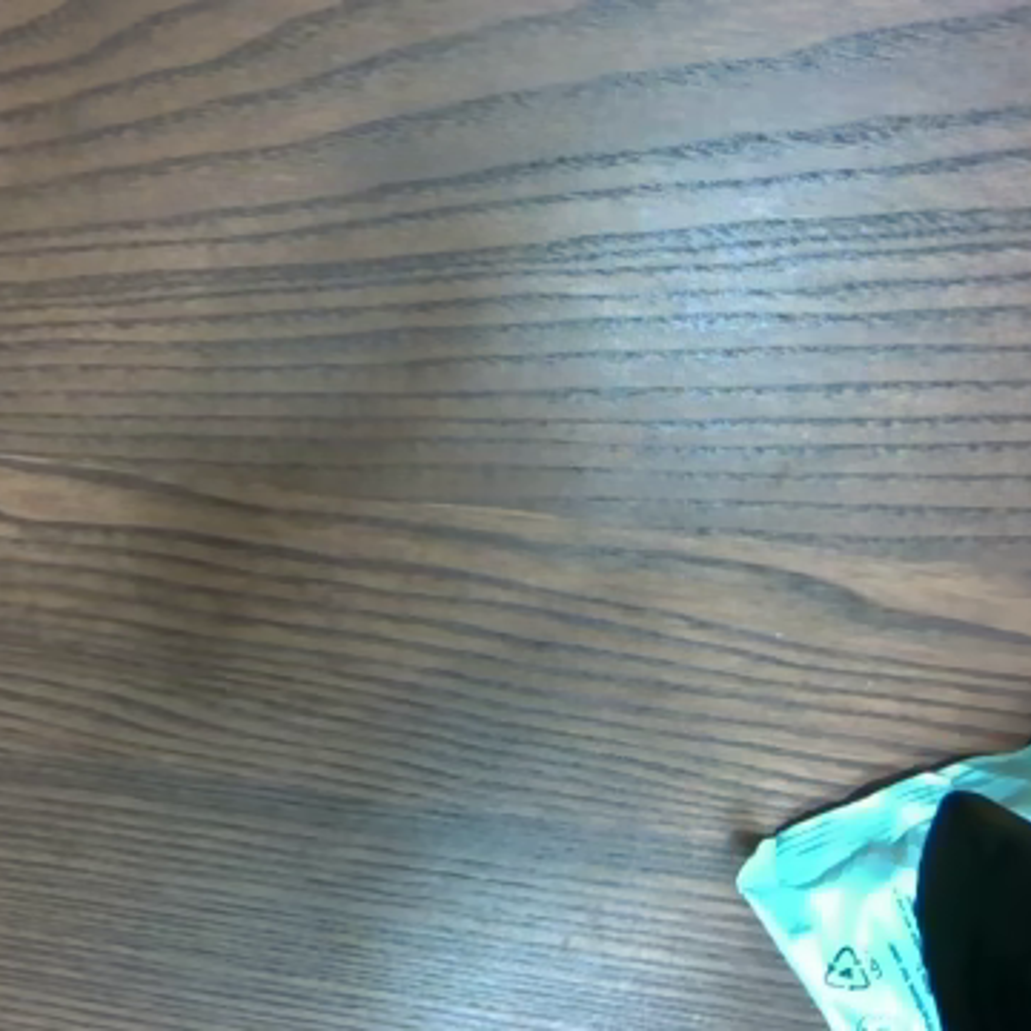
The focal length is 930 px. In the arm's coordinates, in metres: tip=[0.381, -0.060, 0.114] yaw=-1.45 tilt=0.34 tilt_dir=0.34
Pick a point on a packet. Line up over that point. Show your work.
Packet: pixel (826, 883)
Going straight down, the gripper lands at: (448, 601)
Gap right in the image ≈ 0.085 m
Gap up in the image ≈ -0.061 m
Image right, in the arm's axes = (cos(yaw), sin(yaw)) = (cos(-1.45), sin(-1.45)) = (0.121, -0.993)
Image up, in the arm's axes = (-sin(yaw), cos(yaw)) = (0.993, 0.121)
Move = gap right × image right + gap up × image up = 0.085 × (0.121, -0.993) + (-0.061) × (0.993, 0.121) = (-0.050, -0.092) m
Target = tip + move = (0.381, -0.060) + (-0.050, -0.092) = (0.331, -0.152) m
Distance to move = √((-0.050)² + (-0.092)²) = 0.105 m
Lined up before moving (within 0.02 m)? 0.105 ≥ 0.02, so no
